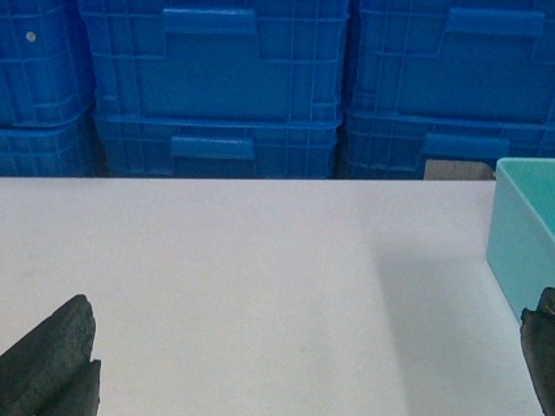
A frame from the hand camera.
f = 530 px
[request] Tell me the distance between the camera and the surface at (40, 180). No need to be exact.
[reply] ~25in
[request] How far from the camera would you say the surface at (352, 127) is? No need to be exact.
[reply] ~27in
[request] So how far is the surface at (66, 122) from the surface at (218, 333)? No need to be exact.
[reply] ~14in
